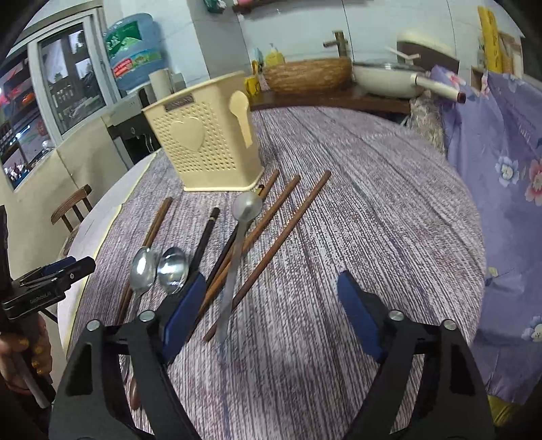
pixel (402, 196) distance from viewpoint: 8.5 inches
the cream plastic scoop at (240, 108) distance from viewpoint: 9.0 inches
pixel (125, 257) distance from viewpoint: 9.4 inches
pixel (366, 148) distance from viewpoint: 12.1 inches
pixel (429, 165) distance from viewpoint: 9.7 inches
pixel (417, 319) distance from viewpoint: 4.6 inches
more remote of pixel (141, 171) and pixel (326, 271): pixel (141, 171)
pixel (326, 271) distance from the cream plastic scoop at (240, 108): 8.1 inches
